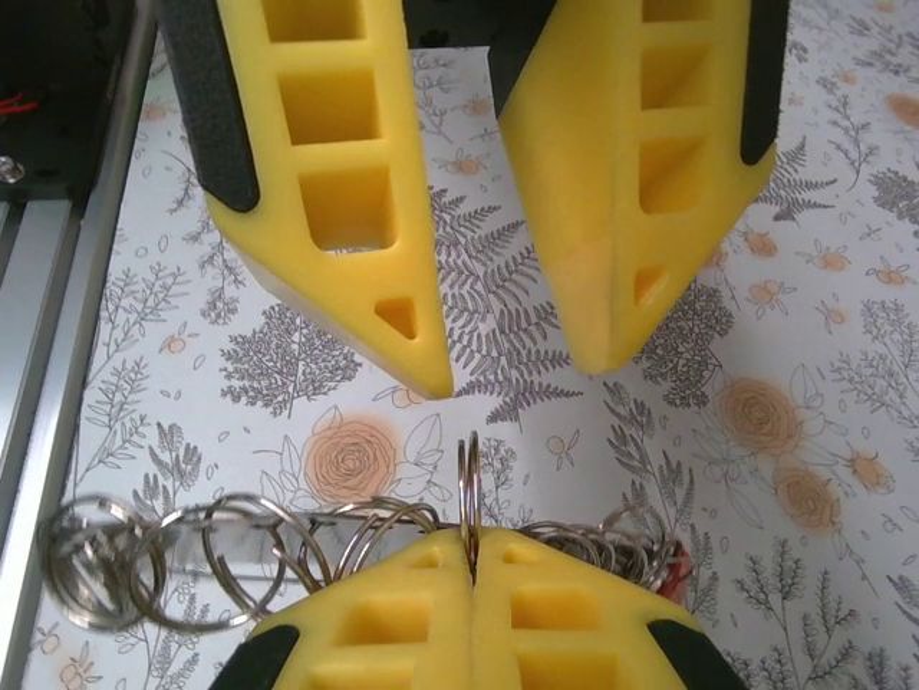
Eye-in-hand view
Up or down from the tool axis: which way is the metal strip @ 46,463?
down
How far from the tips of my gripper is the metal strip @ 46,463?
21.8cm
